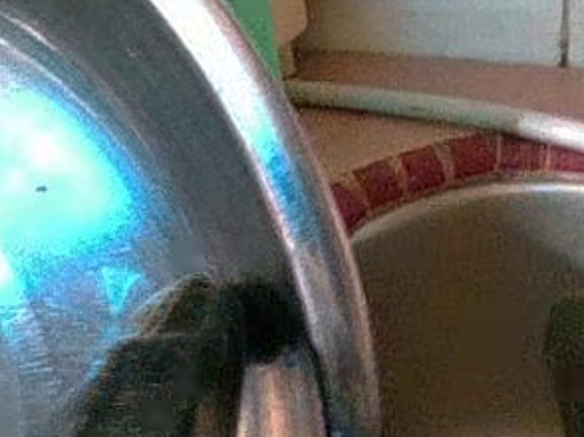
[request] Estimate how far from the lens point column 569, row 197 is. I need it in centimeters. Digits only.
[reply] 29.6
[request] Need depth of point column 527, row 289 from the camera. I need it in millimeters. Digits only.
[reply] 315
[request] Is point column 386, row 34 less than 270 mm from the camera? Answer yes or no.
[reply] No.
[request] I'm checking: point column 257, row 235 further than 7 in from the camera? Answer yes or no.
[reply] No.
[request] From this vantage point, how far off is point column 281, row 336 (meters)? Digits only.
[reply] 0.099
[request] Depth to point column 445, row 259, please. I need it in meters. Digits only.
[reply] 0.311
